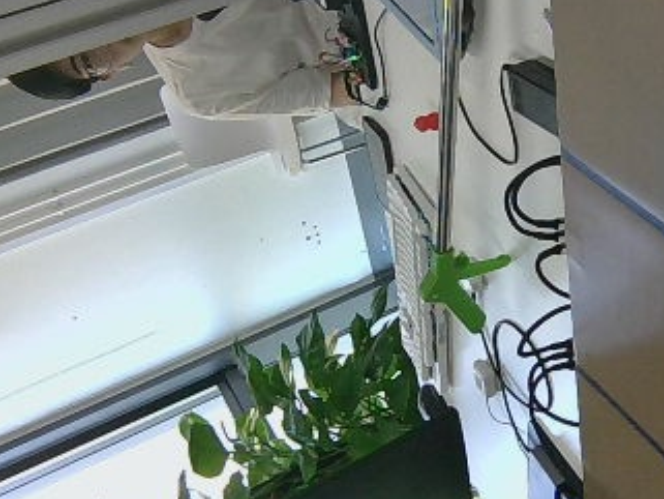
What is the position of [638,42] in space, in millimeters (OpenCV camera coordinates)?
(194, -132, 593)

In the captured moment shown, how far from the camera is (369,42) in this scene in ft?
4.29

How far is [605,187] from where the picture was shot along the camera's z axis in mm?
705

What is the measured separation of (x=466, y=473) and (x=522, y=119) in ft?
1.52

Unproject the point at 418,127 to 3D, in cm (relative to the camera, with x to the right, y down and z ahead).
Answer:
(10.6, -14.9, 117.0)

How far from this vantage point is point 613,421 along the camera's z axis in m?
0.86

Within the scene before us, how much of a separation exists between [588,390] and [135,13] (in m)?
0.55

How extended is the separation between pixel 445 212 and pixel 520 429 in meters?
0.45

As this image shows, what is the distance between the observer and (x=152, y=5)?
539 millimetres

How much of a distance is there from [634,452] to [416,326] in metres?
0.74

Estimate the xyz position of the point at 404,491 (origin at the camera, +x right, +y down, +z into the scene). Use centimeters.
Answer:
(8.5, 28.6, 113.4)

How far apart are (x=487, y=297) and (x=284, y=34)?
1.924 feet

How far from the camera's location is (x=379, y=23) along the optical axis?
4.075 feet

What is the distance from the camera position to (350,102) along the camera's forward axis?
1.62m

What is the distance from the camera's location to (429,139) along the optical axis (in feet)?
4.02

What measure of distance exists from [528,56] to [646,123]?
0.30 m

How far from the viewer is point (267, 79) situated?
1628 mm

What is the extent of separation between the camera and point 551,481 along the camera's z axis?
1.23 meters
